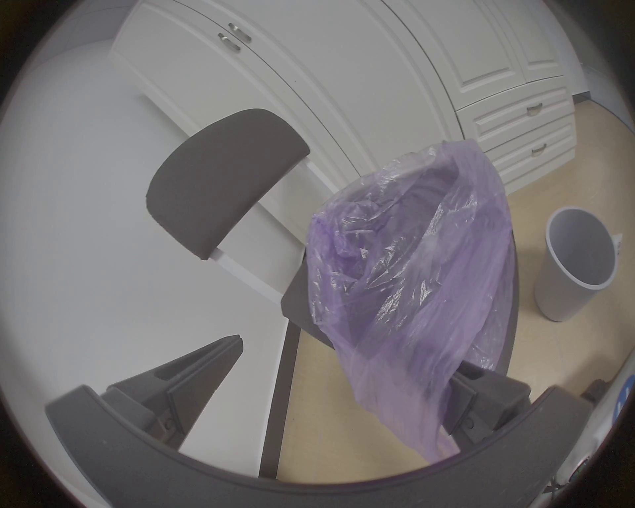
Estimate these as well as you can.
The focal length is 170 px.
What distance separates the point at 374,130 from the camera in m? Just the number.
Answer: 0.456
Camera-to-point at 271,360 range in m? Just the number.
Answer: 0.680
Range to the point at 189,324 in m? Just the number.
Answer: 0.492
